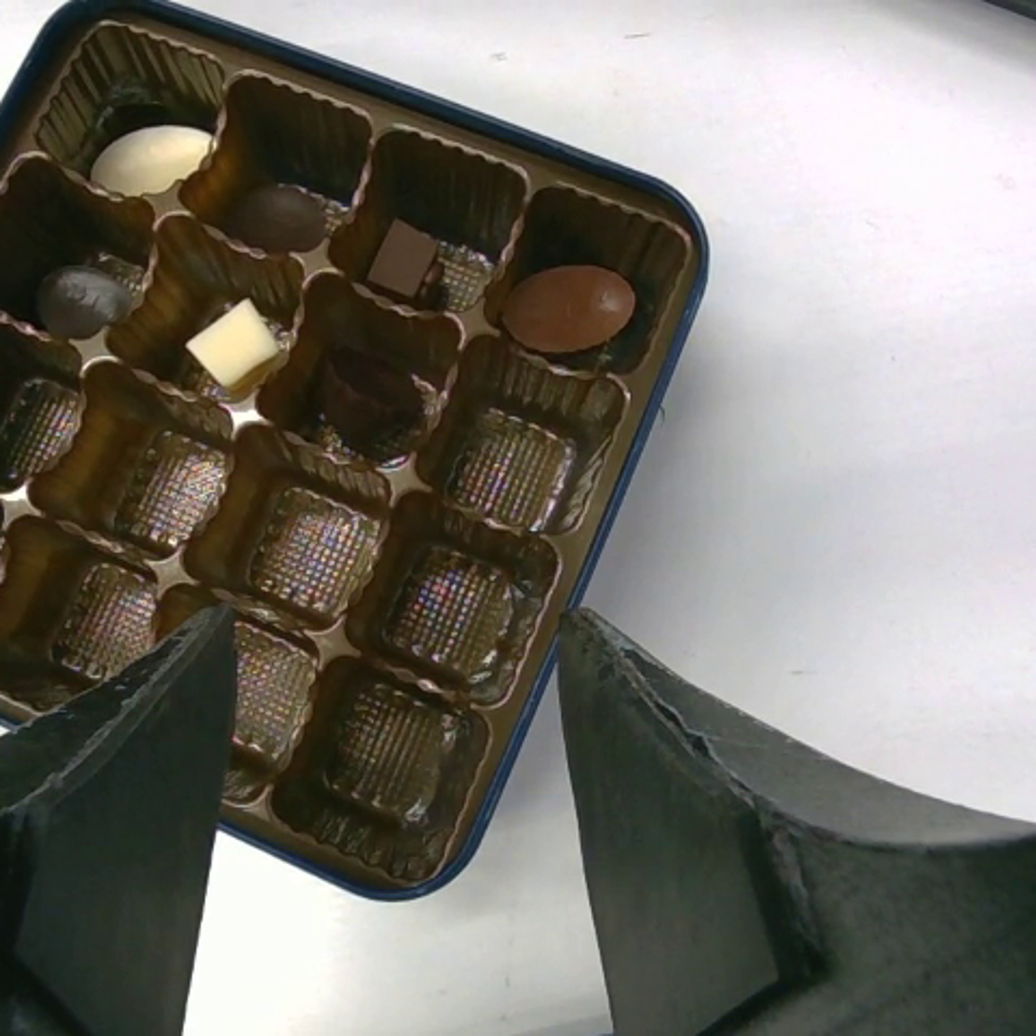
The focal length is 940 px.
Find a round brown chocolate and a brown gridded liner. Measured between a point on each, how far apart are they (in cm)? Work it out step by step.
Round brown chocolate: pixel (277, 216), depth: about 26.8 cm
Brown gridded liner: pixel (67, 497), depth: about 24.7 cm
Difference across the image: about 9.7 cm
Depth difference = 26.8 - 24.7 = 2.1 cm
Straight-line distance = sqrt(difference across the image^2 + depth difference^2) = sqrt(9.7^2 + 2.1^2) = 9.9 cm
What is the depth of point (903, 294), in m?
0.277
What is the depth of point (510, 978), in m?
0.251
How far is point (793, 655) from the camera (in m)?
0.262
